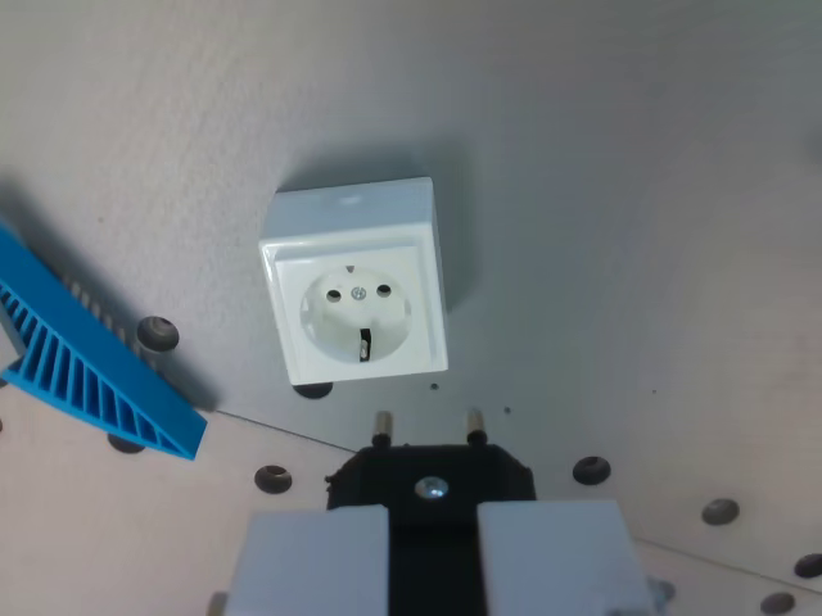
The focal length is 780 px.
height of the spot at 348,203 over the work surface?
2.0 cm
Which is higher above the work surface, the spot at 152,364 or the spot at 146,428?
the spot at 146,428
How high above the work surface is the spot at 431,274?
4.7 cm
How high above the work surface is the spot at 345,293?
3.4 cm
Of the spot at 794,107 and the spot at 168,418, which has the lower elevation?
the spot at 794,107
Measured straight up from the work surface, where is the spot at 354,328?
3.5 cm
